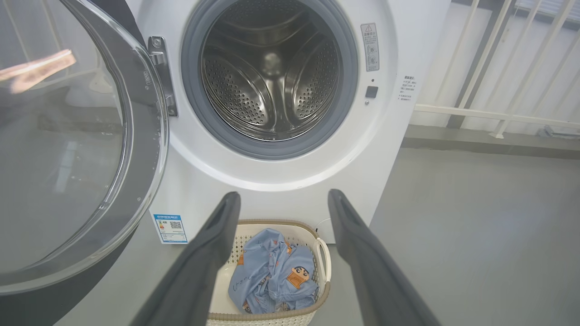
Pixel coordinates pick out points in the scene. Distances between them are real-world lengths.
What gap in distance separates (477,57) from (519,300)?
121.0 cm

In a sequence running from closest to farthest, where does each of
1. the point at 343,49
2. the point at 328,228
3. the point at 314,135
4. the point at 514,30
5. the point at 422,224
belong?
the point at 343,49 < the point at 314,135 < the point at 328,228 < the point at 422,224 < the point at 514,30

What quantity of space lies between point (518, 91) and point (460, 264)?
1231mm

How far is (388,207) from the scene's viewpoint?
82.0cm

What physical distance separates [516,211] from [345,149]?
0.90 m

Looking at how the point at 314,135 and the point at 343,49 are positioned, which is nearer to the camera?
the point at 343,49

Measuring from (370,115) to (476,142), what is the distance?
1.29 meters

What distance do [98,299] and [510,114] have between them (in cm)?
201.9

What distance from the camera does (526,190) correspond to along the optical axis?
99.6 centimetres

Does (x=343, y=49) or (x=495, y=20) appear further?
(x=495, y=20)

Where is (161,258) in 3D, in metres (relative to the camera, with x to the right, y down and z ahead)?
(-0.328, 0.257, 0.570)

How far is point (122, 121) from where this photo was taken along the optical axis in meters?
0.30

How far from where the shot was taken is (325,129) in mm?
463

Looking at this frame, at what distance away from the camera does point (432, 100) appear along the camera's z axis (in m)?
1.30

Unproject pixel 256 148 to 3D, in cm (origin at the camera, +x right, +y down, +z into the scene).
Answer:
(-6.9, -2.3, 47.5)

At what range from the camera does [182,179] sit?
0.48 m

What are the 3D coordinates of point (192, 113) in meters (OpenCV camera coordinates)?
(-0.182, -0.087, 0.421)

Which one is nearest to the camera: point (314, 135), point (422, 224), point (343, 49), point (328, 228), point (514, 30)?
point (343, 49)

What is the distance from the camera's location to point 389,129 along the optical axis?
453mm

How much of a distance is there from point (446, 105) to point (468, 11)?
1.611 ft

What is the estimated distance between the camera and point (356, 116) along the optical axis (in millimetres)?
452

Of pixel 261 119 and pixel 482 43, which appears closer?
pixel 261 119

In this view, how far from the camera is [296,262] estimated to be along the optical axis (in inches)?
17.71
